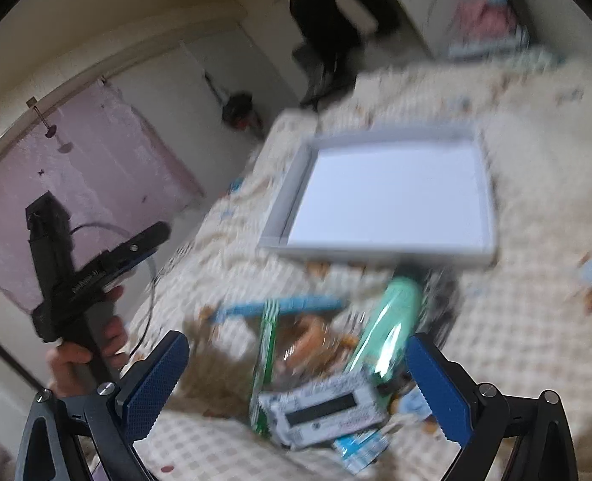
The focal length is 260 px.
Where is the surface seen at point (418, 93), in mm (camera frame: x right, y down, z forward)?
(275, -334, 478)

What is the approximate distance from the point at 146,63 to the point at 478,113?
2134mm

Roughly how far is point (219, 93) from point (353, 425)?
238.2 cm

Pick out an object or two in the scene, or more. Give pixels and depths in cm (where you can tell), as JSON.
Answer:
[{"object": "thin green plastic strip", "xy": [266, 350], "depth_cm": 24.2}, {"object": "glossy mint-green tube", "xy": [391, 324], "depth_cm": 21.9}, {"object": "checked cloth quilt", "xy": [527, 328]}, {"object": "shallow white tray", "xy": [285, 205], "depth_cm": 38.2}]

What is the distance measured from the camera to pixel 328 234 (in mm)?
336

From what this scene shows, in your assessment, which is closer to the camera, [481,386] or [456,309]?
[481,386]

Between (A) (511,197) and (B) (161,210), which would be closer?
(A) (511,197)

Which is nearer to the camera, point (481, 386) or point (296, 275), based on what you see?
point (481, 386)

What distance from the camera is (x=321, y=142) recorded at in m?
0.414

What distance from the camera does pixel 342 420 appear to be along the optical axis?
0.171 meters

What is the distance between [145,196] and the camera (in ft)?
4.812

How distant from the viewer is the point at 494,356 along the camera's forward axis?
0.429 feet

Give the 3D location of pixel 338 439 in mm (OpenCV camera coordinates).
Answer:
(35, 162, 168)

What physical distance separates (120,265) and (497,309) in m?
0.304

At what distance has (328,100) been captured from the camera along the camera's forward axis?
2085 mm

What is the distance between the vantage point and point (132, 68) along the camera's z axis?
1.333 m

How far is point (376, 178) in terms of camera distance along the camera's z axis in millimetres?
344

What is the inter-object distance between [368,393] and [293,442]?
0.079m
